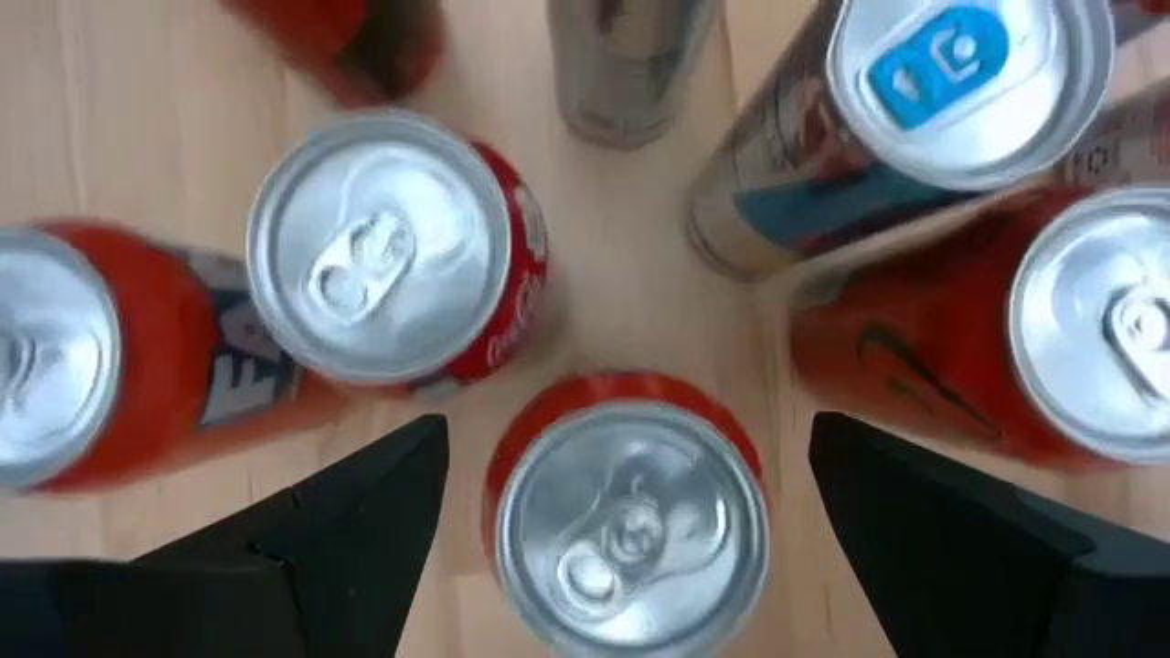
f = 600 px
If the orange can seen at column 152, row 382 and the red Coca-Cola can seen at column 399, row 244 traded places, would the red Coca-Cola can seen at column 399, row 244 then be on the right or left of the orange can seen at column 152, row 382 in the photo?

left

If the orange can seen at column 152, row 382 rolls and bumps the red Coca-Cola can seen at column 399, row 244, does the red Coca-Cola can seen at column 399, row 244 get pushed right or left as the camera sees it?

right

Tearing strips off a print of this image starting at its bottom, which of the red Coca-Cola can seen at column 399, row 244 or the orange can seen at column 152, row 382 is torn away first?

the orange can

